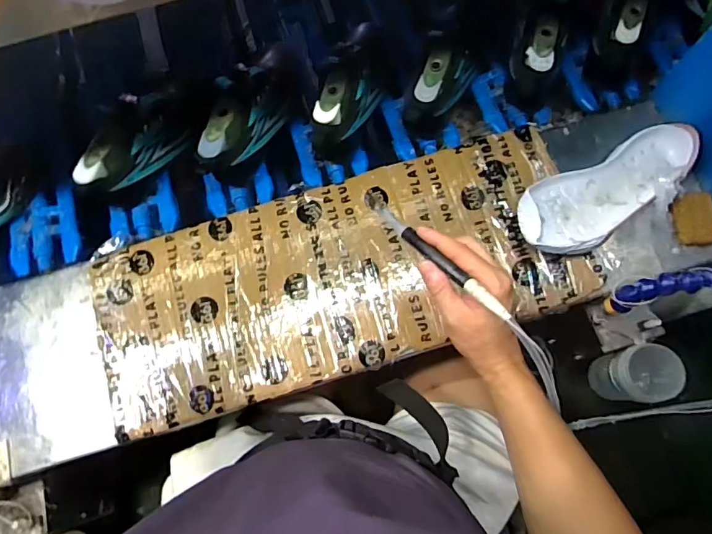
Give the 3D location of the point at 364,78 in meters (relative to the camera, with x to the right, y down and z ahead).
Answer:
(0.012, -0.249, 0.650)

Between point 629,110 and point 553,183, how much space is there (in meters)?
0.173

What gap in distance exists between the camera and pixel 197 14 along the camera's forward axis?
785 millimetres

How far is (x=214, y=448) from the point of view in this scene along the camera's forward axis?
1.972ft

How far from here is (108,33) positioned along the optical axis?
72.7 cm

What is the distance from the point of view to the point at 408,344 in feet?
1.951

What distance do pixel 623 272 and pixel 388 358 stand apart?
31.1 cm

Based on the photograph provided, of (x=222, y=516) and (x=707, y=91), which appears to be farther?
(x=707, y=91)

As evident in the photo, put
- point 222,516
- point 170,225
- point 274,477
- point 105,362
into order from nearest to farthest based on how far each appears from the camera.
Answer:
point 222,516 → point 274,477 → point 105,362 → point 170,225

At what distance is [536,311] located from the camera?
0.601 m

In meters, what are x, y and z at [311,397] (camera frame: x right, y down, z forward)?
(-0.063, 0.185, 0.698)

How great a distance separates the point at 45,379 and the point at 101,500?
0.775ft

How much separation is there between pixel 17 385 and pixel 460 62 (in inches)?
27.25

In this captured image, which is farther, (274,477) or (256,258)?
(256,258)

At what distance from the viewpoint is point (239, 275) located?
613mm

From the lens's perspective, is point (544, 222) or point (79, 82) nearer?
point (544, 222)

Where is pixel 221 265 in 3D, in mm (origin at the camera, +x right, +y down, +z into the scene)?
(-169, -2, 616)

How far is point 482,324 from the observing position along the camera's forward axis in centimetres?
44.4

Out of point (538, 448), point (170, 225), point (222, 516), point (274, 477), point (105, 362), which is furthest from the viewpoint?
point (170, 225)

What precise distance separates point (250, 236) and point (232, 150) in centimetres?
11.2

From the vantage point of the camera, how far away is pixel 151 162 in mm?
659

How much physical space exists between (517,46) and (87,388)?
710 mm

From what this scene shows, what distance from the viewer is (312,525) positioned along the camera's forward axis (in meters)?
0.284
